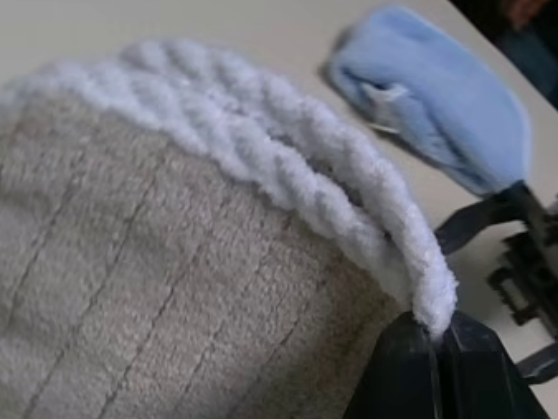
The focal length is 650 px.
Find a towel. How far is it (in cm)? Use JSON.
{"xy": [426, 93], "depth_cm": 50.6}
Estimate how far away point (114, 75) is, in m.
0.124
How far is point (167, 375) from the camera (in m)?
0.133
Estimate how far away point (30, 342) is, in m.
0.133
